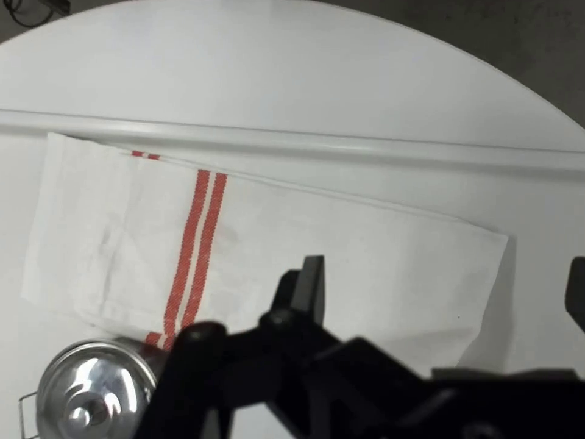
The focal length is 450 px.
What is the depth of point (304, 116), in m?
0.352
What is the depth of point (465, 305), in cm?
32.0
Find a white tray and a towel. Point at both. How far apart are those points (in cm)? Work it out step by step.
White tray: pixel (577, 203), depth: about 31.5 cm
Towel: pixel (168, 238), depth: about 35.9 cm
Offset in the image plane: about 30.8 cm
Depth offset = 35.9 - 31.5 = 4.4 cm
Straight-line distance = sqrt(offset in the image plane^2 + depth offset^2) = sqrt(30.8^2 + 4.4^2) = 31.1 cm
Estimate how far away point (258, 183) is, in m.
0.349
